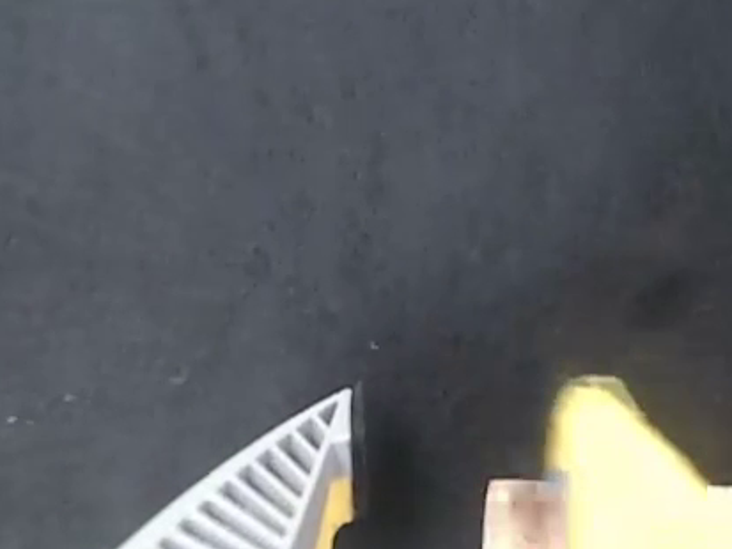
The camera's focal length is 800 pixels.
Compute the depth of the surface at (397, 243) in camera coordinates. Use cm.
Approximately 13 cm.

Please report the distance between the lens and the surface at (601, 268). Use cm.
Approximately 13 cm.

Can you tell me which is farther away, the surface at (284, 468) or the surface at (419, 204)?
The surface at (419, 204).

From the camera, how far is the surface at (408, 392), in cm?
Approximately 13 cm.

